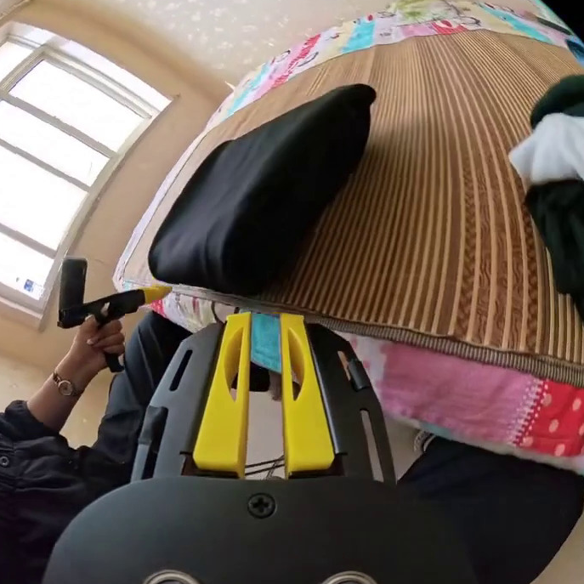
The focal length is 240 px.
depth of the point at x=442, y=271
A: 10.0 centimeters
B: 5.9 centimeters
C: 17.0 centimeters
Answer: C: 17.0 centimeters
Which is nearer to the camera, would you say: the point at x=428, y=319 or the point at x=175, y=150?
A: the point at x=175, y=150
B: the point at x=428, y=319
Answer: B: the point at x=428, y=319
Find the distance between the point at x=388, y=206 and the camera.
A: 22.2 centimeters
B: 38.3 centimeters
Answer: A: 22.2 centimeters
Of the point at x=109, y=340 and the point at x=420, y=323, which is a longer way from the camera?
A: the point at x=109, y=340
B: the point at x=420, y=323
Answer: A: the point at x=109, y=340
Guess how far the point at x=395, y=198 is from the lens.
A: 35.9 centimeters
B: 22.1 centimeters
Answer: B: 22.1 centimeters
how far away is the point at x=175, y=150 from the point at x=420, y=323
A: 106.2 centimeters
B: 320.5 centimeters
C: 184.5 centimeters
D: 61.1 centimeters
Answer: C: 184.5 centimeters
